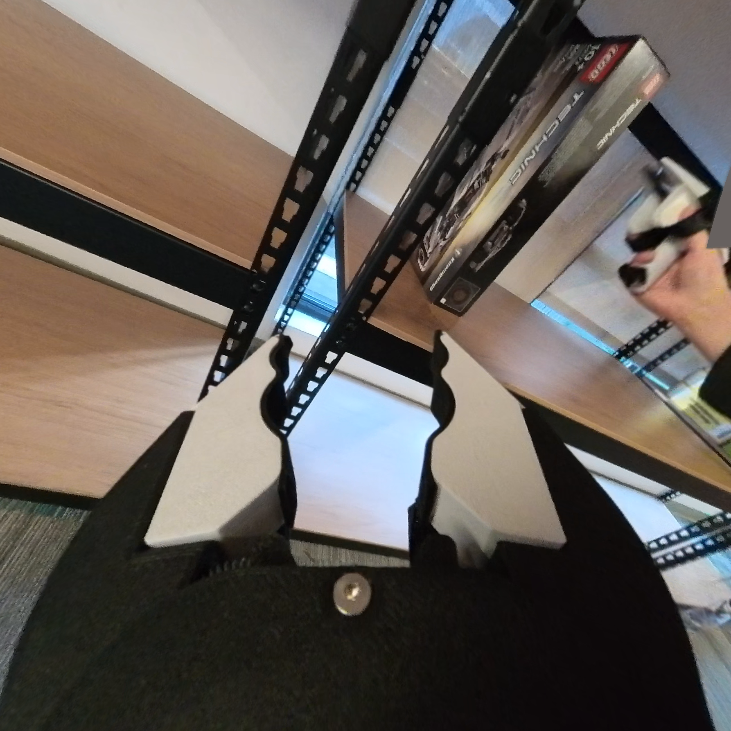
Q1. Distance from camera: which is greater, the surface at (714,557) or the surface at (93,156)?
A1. The surface at (714,557)

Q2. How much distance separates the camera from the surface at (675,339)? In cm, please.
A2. 125.8 cm

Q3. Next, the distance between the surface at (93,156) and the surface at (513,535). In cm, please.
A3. 47.3 cm

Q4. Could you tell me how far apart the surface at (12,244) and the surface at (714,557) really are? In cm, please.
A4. 375.9 cm

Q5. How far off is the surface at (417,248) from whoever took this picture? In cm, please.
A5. 67.2 cm

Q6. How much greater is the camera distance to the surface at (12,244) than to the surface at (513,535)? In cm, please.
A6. 82.8 cm

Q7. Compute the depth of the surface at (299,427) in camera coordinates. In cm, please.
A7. 97.9 cm

